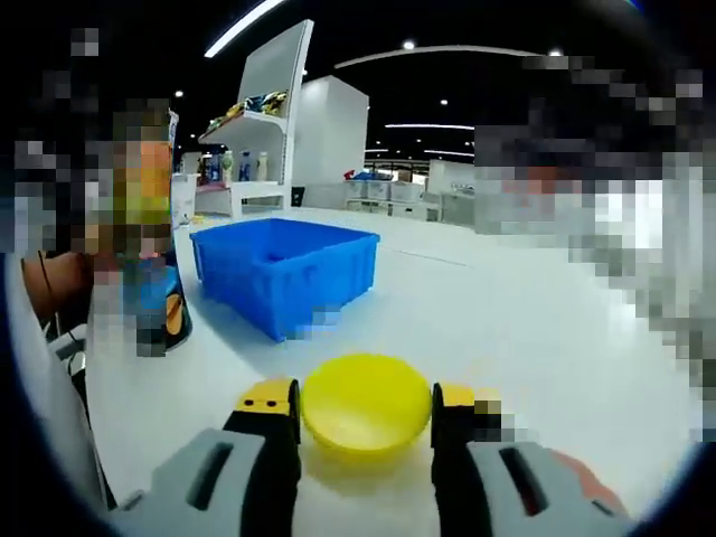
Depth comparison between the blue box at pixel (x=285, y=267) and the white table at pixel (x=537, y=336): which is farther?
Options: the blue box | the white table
the white table
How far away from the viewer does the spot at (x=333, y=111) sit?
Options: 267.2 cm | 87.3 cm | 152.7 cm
267.2 cm
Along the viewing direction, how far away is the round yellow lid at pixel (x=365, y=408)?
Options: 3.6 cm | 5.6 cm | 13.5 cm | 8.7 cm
8.7 cm
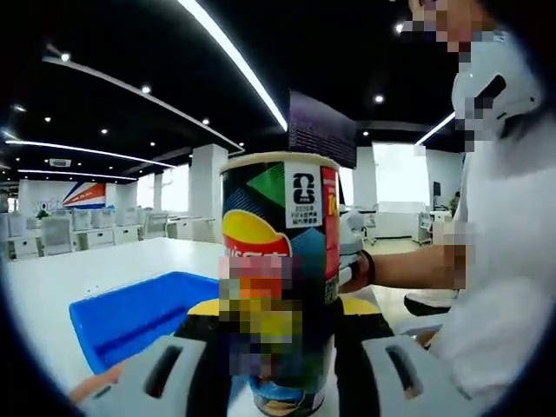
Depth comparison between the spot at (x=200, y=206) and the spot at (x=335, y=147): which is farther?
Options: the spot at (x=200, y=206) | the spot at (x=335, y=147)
the spot at (x=200, y=206)
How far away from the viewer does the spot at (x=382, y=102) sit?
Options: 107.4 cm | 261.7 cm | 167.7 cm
261.7 cm
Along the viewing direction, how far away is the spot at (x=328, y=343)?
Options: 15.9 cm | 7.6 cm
7.6 cm
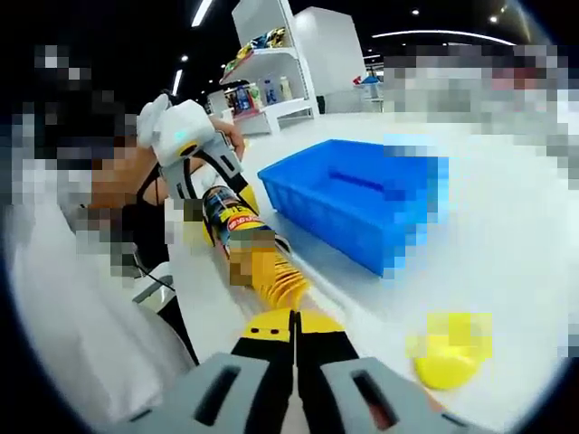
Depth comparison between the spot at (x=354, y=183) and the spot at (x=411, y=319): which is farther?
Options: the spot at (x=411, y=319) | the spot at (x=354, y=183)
the spot at (x=354, y=183)
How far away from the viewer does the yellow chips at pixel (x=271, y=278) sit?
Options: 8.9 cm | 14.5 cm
14.5 cm
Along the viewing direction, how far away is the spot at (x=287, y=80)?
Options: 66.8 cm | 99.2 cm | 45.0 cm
99.2 cm
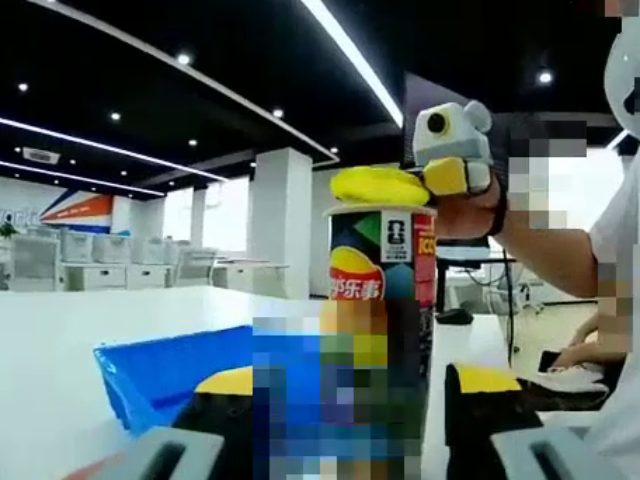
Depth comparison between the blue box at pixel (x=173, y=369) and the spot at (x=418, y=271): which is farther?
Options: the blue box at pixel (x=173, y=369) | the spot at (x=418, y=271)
the blue box at pixel (x=173, y=369)
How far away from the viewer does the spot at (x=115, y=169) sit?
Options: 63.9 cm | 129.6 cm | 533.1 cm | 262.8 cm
533.1 cm
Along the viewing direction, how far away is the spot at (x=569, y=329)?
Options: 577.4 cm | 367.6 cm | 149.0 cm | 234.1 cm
234.1 cm
